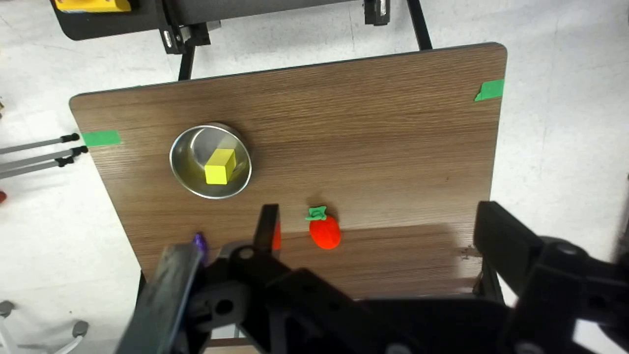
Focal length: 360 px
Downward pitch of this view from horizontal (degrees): 62
